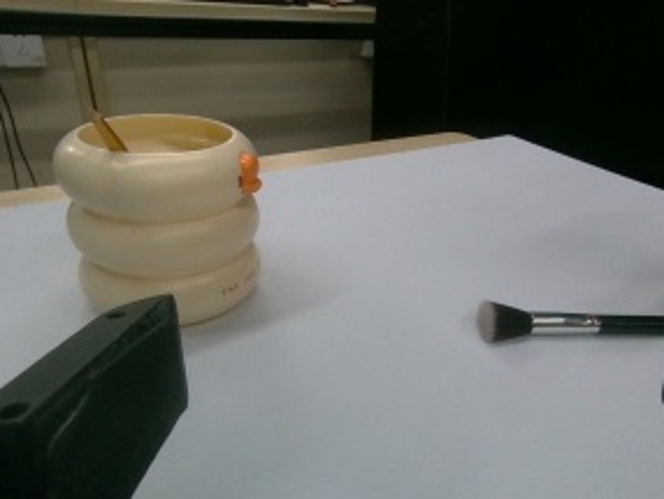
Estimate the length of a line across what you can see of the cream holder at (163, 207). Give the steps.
Physical span ≈ 9.7 cm
Opposite edges: (68, 219), (258, 219)
Span in the image = 258 − 68 = 190 px
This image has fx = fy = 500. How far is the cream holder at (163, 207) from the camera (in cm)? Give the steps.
Depth = focal length × physical span ÷ span in the image = 500 × 9.7 ÷ 190 = 25.5 cm
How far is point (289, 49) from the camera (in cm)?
168.4
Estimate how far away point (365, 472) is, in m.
0.214
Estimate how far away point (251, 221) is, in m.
0.290
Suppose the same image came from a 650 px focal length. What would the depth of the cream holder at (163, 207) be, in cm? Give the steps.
Depth = focal length × physical span ÷ span in the image = 650 × 9.7 ÷ 190 = 33.2 cm
